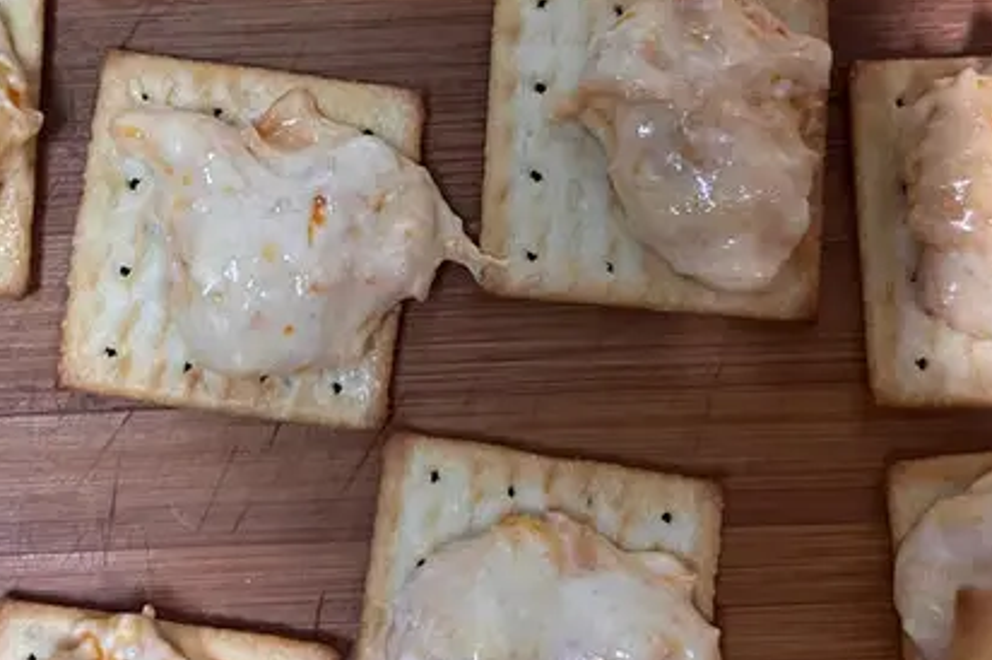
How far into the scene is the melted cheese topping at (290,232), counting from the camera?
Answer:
I'd say 28.6 cm.
